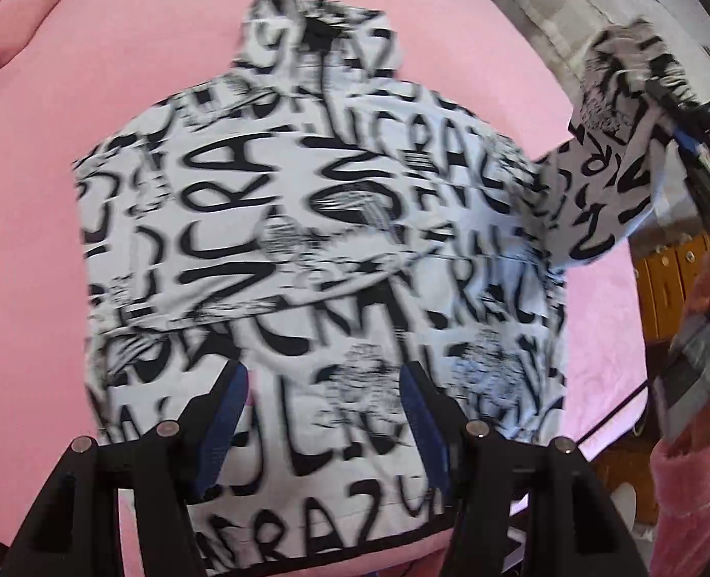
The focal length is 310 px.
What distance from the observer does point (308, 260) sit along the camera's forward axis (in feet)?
1.216

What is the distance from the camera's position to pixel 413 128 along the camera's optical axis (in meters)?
0.464

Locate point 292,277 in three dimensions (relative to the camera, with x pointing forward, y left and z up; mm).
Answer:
(361, 73, 13)

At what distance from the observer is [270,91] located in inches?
15.99

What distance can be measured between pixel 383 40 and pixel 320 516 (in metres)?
0.747

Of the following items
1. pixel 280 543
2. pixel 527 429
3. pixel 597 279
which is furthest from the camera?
pixel 597 279

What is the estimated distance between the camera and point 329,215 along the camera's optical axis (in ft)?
1.282

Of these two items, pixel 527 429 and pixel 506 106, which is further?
pixel 506 106

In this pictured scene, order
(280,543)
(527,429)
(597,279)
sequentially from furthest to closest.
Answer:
(597,279) > (527,429) > (280,543)

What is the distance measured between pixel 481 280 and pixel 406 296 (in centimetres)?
12.4

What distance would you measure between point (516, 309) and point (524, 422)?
0.167 meters

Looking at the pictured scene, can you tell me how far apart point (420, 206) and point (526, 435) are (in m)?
0.369

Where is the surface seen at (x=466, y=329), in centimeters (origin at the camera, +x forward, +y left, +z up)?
(39.3, -14.8, -5.3)

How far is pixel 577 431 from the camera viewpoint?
41.2 cm

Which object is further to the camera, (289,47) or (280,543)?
(289,47)

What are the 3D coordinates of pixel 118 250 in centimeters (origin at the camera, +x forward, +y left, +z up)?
(31.3, 30.0, 5.0)

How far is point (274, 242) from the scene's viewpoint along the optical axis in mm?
364

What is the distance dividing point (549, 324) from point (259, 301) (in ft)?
1.419

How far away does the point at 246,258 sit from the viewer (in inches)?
13.81

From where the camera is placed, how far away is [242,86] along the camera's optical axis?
39.8 cm

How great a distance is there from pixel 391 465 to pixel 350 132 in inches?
17.91

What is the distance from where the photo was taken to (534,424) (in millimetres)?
374
